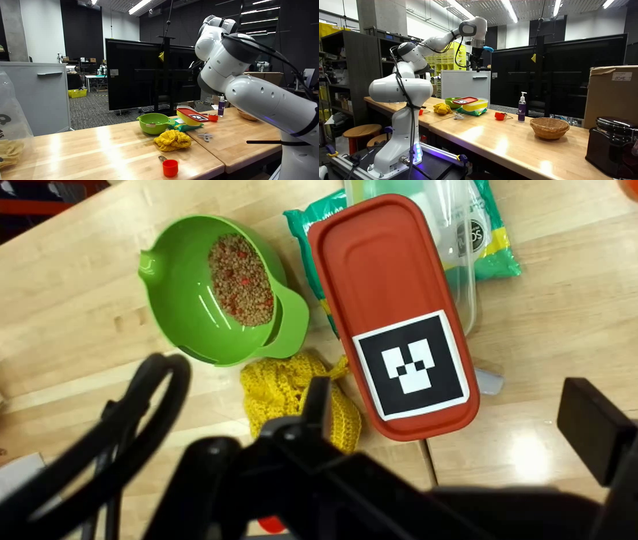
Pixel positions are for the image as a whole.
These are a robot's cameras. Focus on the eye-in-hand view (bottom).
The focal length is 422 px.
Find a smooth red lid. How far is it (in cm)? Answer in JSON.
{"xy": [385, 268], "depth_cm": 40.2}
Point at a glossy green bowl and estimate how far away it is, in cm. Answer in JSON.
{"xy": [184, 297], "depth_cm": 58.5}
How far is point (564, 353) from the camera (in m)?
0.48
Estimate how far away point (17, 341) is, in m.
0.78
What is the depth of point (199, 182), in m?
0.58
